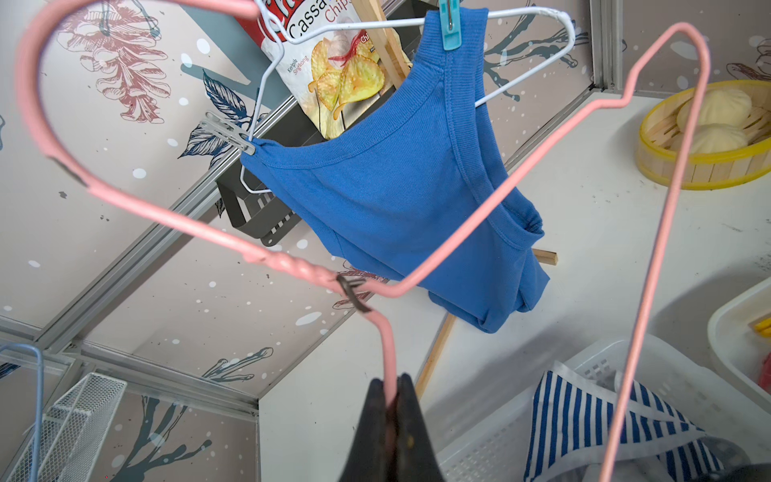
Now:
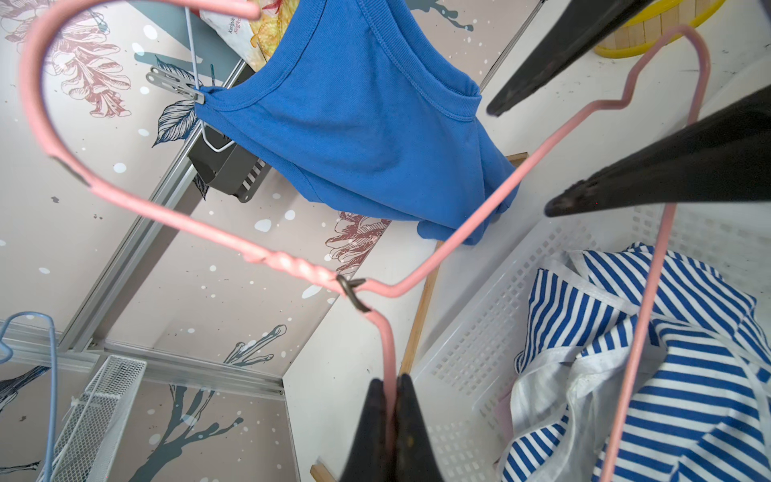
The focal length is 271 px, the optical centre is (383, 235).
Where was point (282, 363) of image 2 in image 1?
[261, 384]
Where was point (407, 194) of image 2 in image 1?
[435, 276]
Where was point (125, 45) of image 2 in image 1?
[174, 54]
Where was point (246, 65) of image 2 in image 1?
[297, 105]
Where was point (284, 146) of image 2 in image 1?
[325, 212]
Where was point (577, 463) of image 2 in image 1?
out of view
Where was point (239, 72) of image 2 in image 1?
[289, 109]
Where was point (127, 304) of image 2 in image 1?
[115, 308]
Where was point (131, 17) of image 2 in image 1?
[186, 27]
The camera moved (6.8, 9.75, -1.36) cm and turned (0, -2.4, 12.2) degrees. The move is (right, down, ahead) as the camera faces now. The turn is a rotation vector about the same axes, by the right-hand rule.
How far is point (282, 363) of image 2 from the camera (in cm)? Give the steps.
Same point in image 1: (261, 384)
Lens distortion: small, but non-square pixels can throw off triangulation
Estimated depth ~ 74.7 cm
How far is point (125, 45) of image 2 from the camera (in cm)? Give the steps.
Same point in image 1: (174, 54)
Lens distortion: small, but non-square pixels can throw off triangulation
Estimated depth ~ 41.7 cm
